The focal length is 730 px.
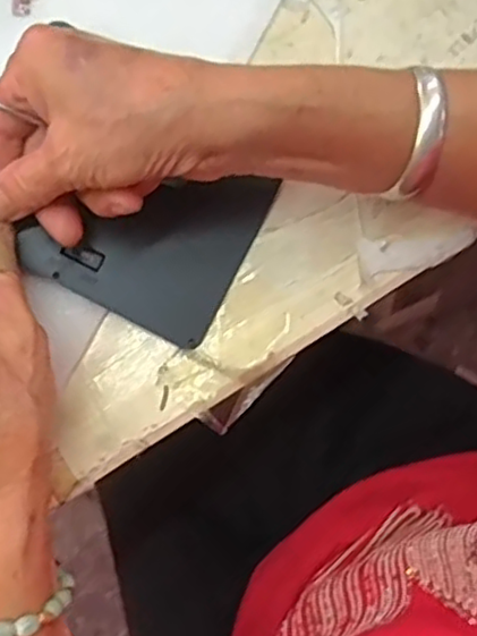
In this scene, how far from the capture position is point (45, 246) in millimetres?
329

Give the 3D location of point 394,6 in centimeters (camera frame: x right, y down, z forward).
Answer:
(8.0, -16.2, 37.5)

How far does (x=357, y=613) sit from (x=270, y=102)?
25.5 centimetres

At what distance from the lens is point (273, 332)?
34.8 centimetres

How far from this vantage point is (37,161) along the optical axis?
0.287 meters

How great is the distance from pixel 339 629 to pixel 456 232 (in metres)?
0.207

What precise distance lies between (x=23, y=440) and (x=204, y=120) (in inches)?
5.45

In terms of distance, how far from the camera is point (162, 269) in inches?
13.57

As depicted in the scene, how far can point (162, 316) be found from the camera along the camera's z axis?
1.117ft

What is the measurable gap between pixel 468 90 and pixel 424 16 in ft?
0.347

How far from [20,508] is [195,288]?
4.93 inches

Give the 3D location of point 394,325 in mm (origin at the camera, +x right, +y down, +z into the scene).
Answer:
(233, 9, 1120)

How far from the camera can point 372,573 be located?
369 mm

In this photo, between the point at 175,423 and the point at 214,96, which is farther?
the point at 175,423

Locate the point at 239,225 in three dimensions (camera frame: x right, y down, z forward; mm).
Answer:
(0, -46, 354)

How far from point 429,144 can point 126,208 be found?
0.124 m

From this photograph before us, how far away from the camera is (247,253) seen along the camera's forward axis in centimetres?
35.4

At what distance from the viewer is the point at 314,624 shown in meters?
0.396

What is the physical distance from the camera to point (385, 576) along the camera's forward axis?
1.192ft
